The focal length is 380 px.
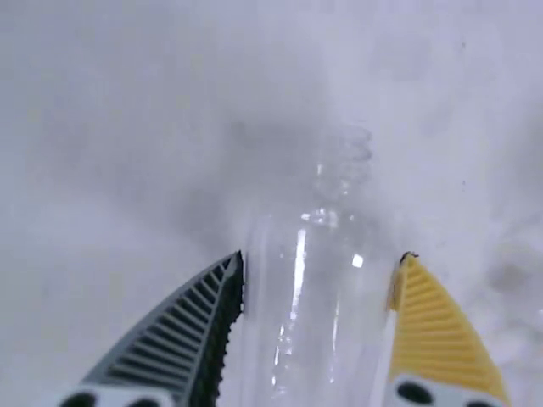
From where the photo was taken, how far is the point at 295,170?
0.419 feet

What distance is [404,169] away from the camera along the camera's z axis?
12.9 centimetres

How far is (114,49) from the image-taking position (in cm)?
11.4

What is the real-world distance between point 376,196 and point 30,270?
0.124 m

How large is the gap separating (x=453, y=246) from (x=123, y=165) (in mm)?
118

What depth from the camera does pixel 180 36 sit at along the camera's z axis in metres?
0.113

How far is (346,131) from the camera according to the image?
0.407 feet

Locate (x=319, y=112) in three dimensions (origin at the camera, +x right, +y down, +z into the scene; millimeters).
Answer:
(15, -29, 122)

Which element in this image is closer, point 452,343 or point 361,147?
point 452,343

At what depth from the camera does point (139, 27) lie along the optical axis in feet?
0.368

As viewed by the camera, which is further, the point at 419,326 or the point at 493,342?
the point at 493,342

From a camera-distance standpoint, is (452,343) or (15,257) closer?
(452,343)

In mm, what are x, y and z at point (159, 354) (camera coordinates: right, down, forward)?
(-26, 34, 87)

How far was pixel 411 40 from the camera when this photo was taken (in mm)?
116

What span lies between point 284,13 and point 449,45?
51 mm

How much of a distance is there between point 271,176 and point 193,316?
5.3 centimetres

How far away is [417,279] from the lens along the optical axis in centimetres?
11.1

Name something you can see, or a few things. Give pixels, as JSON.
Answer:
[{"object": "clear topless bottle", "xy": [310, 296]}]
